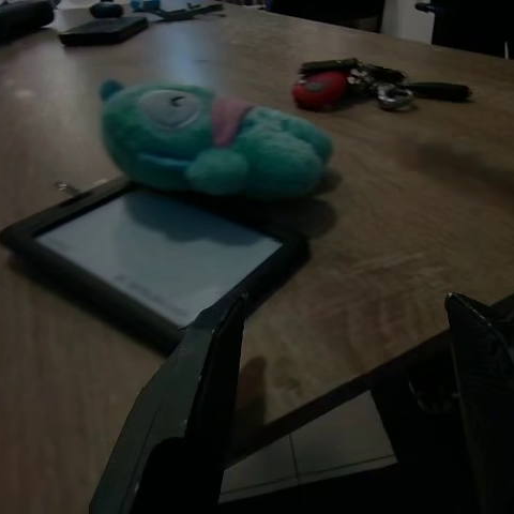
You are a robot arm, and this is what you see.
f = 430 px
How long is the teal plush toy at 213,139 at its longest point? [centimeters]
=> 10.0 centimeters
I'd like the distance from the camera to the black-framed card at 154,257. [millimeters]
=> 159 millimeters
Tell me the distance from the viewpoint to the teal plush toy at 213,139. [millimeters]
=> 176 millimeters
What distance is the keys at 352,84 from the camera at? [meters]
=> 0.330 meters
